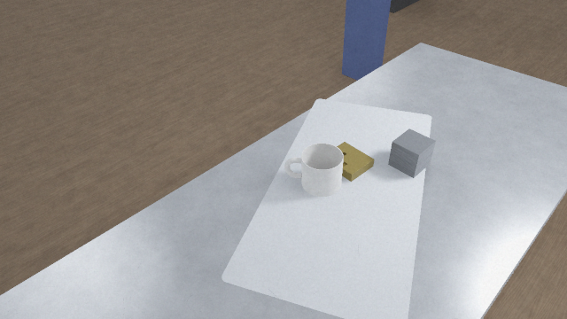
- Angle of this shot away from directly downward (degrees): 50
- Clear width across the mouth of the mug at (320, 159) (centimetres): 7.2
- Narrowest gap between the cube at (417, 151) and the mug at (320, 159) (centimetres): 10.4
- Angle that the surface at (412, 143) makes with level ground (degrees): 0
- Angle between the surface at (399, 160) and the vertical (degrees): 0
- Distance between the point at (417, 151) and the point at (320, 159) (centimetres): 17.6
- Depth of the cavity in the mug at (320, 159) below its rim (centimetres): 6.2
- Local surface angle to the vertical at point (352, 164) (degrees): 90
